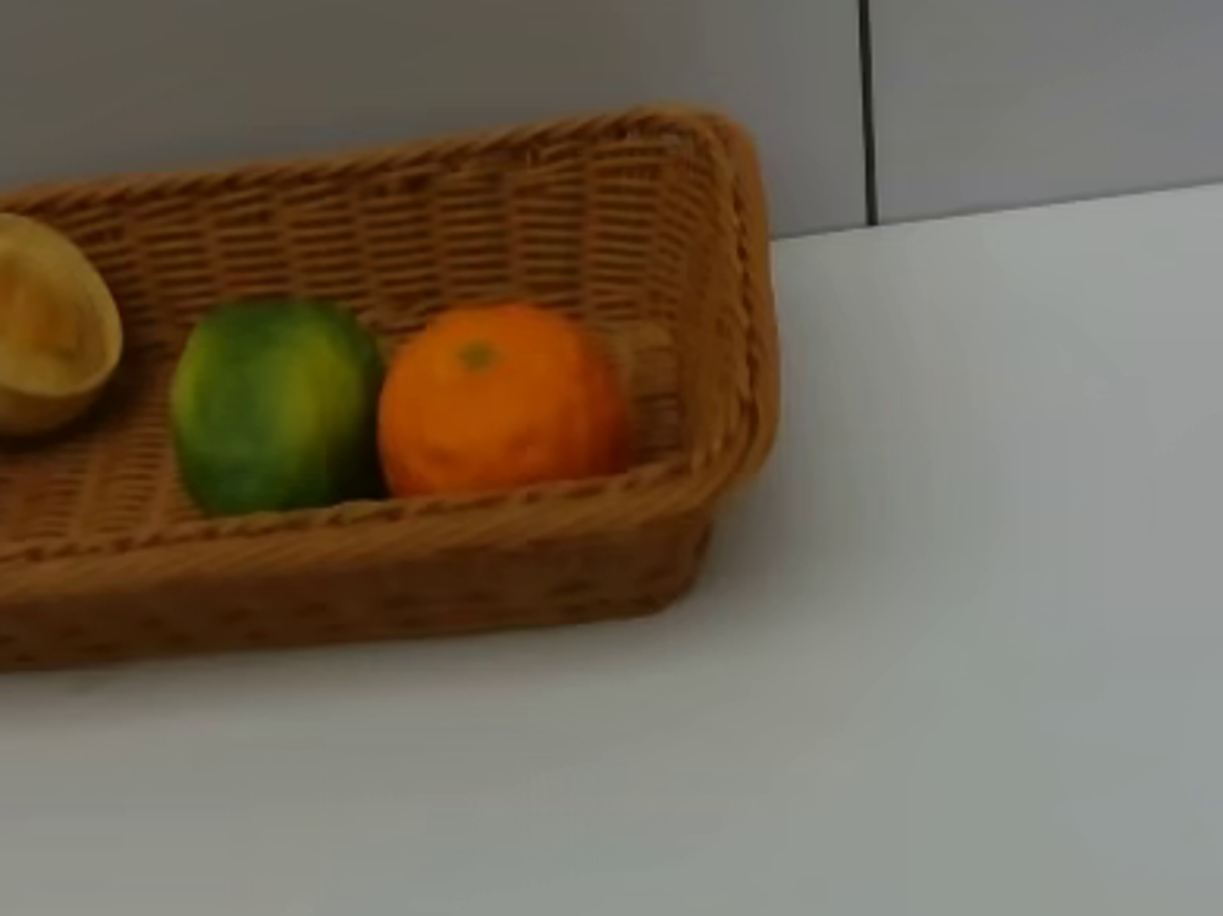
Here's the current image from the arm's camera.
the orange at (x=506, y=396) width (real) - 0.069 m.
